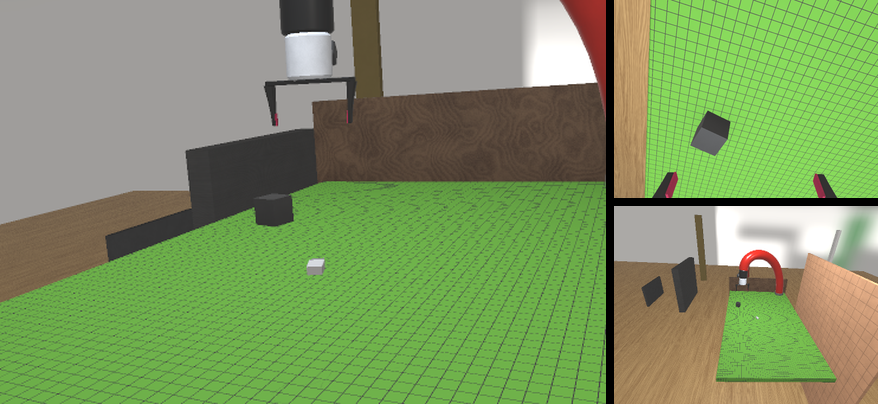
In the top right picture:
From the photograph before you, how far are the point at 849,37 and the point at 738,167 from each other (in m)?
0.240

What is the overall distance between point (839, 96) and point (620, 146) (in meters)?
1.570

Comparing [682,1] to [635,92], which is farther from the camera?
[635,92]

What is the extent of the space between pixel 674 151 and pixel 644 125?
1.122m

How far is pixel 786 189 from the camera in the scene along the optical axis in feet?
1.093

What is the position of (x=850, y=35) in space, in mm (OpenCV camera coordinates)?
(109, -66, 197)

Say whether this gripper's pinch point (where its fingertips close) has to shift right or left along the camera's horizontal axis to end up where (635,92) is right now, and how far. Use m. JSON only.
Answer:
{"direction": "left", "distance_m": 0.663}

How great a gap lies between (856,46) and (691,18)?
178 millimetres

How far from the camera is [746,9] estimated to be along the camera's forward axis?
0.187m

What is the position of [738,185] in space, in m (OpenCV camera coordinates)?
(-0.013, 0.154, 0.333)

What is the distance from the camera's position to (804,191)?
1.101ft

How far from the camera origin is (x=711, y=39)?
203 millimetres

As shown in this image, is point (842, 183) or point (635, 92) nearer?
point (842, 183)

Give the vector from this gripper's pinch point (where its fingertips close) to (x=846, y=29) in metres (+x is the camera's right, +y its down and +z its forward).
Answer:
(0.104, -0.126, 0.063)

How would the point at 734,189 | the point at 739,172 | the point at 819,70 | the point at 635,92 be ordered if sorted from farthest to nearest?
the point at 635,92
the point at 734,189
the point at 739,172
the point at 819,70

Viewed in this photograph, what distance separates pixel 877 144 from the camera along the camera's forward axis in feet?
0.894

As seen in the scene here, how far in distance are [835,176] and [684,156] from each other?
24.9 centimetres

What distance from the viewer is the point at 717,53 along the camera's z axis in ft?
0.694

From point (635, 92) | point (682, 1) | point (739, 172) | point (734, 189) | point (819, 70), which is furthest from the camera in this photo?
point (635, 92)

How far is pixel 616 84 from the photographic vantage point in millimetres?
1104

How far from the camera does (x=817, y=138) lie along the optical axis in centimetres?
27.1

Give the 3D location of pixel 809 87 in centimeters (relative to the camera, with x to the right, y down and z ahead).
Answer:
(7.8, -1.3, 23.0)

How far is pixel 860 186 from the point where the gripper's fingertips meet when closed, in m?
0.290

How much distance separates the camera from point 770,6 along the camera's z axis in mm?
185

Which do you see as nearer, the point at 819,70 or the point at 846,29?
the point at 846,29

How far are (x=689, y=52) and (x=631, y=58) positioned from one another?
99.5 cm

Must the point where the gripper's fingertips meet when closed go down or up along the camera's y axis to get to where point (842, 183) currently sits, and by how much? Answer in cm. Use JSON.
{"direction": "down", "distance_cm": 9.1}
